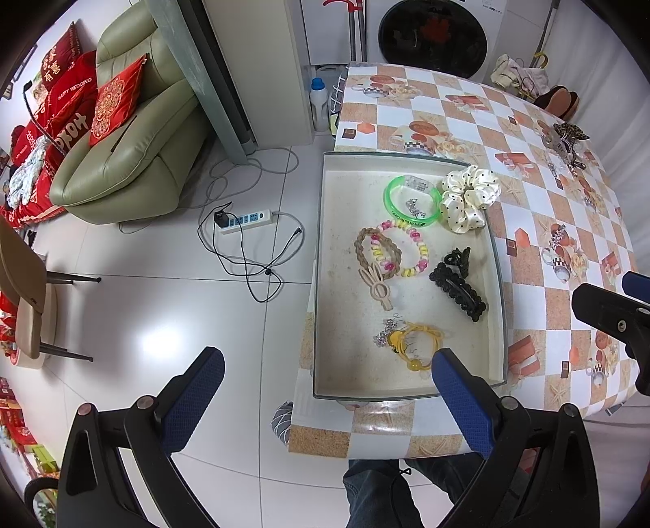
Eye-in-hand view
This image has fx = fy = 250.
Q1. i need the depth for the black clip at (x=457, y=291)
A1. 26.0 centimetres

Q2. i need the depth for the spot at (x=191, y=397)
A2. 7.2 centimetres

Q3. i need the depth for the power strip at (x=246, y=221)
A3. 94.0 centimetres

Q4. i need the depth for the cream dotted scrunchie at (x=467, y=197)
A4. 26.8 centimetres

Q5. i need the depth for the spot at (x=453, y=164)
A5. 29.6 centimetres

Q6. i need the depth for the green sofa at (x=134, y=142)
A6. 50.8 centimetres

